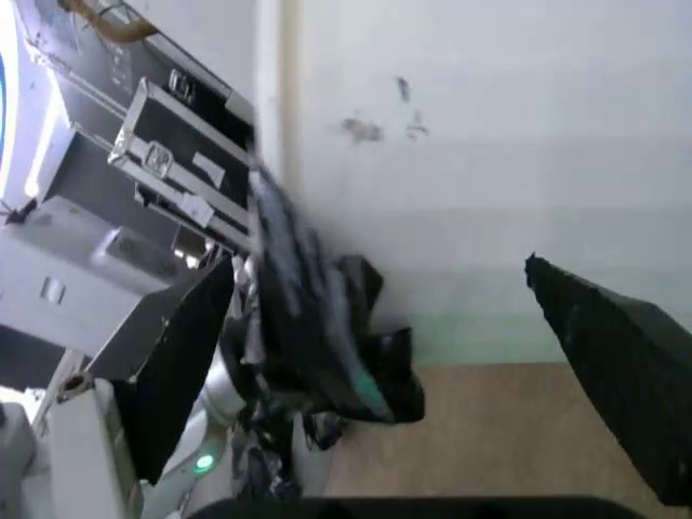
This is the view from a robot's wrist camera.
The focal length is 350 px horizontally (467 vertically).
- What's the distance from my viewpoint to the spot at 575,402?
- 478mm
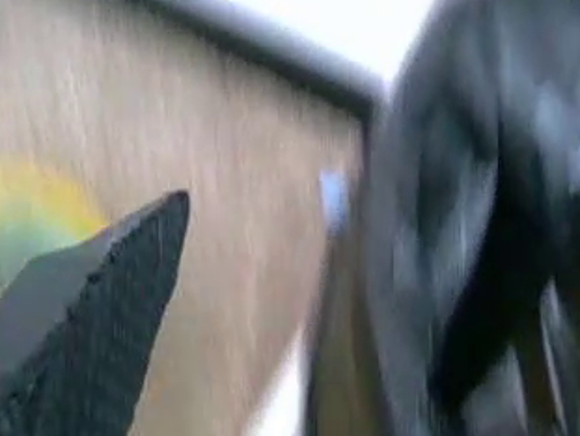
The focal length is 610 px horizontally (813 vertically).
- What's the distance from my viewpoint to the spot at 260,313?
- 437mm
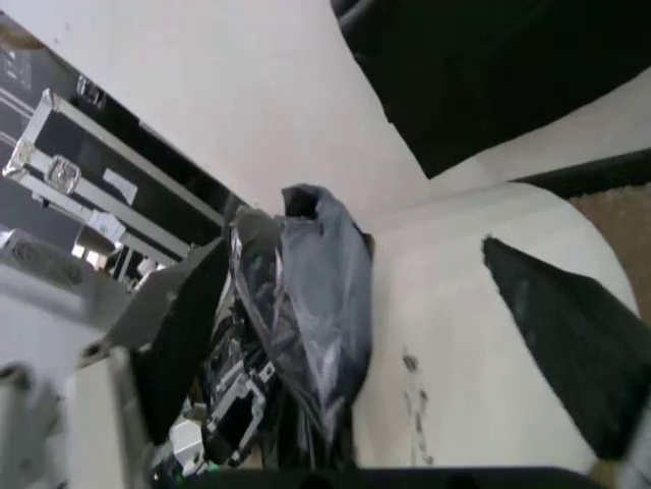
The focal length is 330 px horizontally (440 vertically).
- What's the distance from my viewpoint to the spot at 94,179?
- 1058mm
